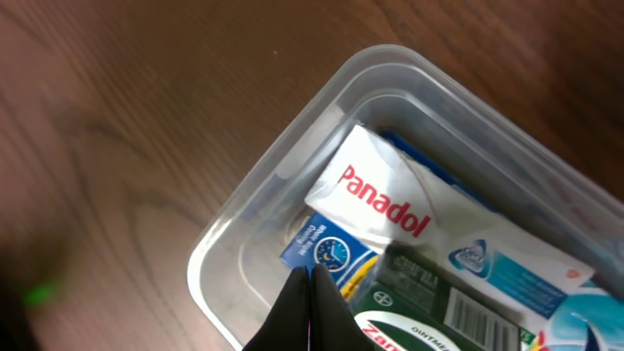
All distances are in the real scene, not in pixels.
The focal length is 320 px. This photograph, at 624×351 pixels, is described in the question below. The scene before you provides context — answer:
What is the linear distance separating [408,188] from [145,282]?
0.216 meters

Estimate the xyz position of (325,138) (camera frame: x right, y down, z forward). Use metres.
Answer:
(0.011, -0.024, 0.218)

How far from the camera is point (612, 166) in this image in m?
0.181

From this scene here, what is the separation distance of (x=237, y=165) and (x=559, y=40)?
22.1 cm

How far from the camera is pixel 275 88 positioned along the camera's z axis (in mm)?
227

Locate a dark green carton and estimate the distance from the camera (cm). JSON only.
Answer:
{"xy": [429, 304], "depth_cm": 13.1}

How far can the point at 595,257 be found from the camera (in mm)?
181

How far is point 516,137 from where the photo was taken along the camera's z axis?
19.2 centimetres

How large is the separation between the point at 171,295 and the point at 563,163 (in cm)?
28.1

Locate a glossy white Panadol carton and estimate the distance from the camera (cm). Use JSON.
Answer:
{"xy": [379, 201], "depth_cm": 14.9}

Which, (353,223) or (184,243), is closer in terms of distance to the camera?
(353,223)

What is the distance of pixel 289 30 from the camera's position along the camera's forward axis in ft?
0.743

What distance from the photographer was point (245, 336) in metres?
0.227

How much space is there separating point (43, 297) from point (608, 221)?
1.371ft

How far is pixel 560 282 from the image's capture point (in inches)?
5.24

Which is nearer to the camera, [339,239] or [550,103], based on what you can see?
[339,239]

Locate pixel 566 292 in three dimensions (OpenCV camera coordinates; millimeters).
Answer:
(110, 51, 134)

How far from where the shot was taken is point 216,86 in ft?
0.779

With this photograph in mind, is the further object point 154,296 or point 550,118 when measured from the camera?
point 154,296
